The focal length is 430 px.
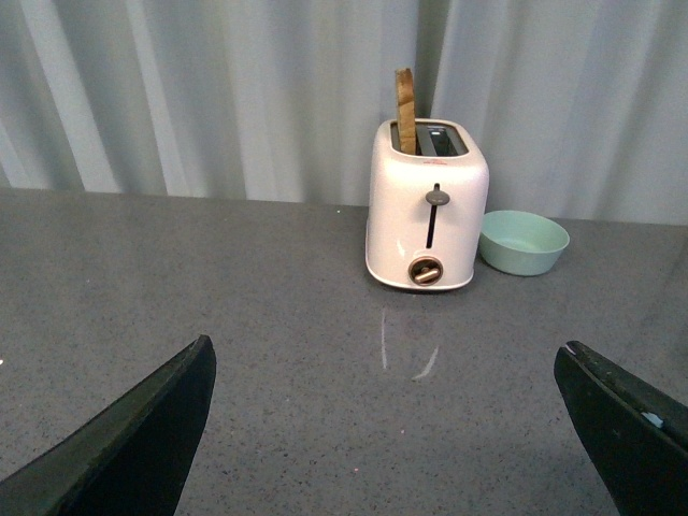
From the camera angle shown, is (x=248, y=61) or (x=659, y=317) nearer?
(x=659, y=317)

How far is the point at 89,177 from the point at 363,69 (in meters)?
0.52

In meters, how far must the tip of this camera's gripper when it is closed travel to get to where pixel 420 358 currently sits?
0.35

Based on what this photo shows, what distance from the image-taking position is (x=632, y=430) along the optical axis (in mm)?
77

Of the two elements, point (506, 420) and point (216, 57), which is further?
point (216, 57)

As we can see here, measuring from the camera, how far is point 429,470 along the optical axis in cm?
33.2

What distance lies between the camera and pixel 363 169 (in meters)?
0.70

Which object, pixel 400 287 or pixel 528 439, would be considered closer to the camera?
pixel 528 439

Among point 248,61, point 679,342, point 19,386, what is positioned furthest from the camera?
point 248,61

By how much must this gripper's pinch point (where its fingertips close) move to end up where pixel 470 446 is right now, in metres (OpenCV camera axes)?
(0.095, 0.129, 0.249)

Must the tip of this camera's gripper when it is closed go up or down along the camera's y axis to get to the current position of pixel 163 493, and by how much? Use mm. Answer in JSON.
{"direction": "down", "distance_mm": 22}

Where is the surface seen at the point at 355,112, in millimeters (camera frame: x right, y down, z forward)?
(18, -231, 653)

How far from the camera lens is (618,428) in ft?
0.26

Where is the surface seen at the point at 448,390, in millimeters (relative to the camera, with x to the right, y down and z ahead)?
(98, 119, 401)

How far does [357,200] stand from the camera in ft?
2.42

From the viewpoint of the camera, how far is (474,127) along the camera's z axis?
2.164 feet

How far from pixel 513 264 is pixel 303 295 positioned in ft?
0.90

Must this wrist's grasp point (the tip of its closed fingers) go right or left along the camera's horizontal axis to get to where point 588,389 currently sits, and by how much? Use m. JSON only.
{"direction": "right", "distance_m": 0.042}

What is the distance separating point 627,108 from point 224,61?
1.983ft

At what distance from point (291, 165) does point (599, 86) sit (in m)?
0.48

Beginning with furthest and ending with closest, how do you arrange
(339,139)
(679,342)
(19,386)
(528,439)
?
1. (339,139)
2. (679,342)
3. (19,386)
4. (528,439)

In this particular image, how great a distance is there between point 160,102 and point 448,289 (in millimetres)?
512

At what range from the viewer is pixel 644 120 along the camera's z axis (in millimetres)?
641

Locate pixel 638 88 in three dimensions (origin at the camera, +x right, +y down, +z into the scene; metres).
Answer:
(0.430, -0.256, 0.620)

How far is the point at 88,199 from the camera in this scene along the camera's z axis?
2.525 ft

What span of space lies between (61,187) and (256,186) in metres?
0.38

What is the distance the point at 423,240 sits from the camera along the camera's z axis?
1.567 feet
